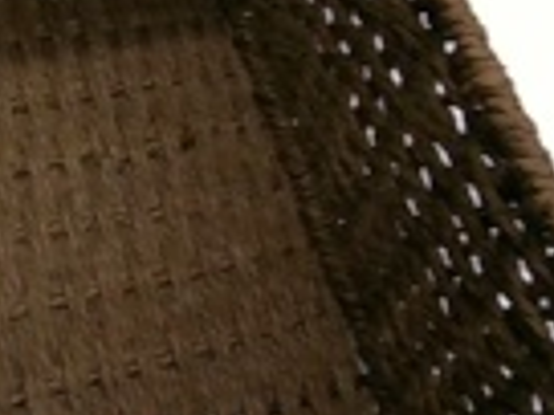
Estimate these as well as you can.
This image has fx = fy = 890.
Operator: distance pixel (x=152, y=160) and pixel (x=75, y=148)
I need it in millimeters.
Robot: Roughly 26 millimeters.
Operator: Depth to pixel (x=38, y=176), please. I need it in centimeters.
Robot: Roughly 28.9 centimeters.
